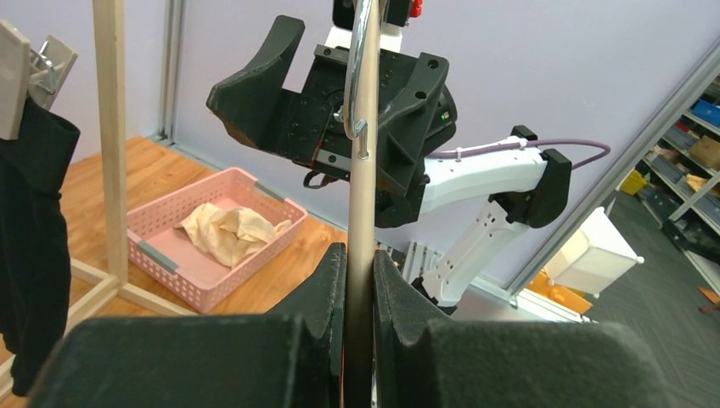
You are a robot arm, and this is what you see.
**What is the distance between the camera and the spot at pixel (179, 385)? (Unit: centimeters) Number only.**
3.1

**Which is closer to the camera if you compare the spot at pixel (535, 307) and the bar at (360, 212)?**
bar at (360, 212)

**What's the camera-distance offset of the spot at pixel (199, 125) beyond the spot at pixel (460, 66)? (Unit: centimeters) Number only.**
23.5

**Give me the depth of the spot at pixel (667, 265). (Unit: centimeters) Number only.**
371.2

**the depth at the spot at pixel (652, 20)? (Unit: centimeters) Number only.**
62.9

